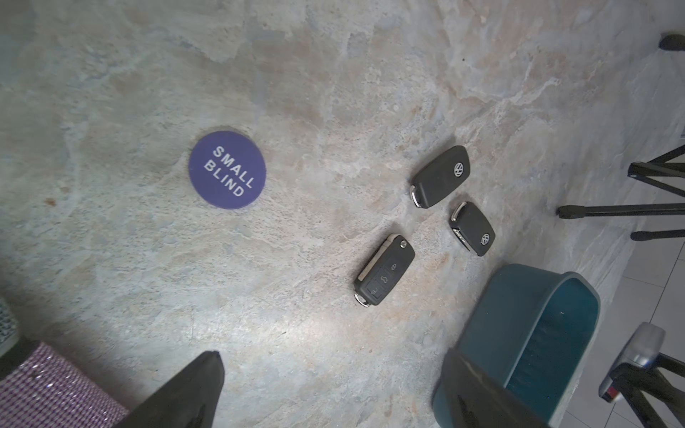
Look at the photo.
- What's the remaining forward stroke to the black car key located at x=381, y=274?
[A] 23 centimeters [B] 11 centimeters [C] 15 centimeters
- [B] 11 centimeters
- What is the lateral distance, with direction, from the gripper tips to the black car key located at x=381, y=274?
[A] 4 centimeters to the left [B] 4 centimeters to the right
- [B] 4 centimeters to the right
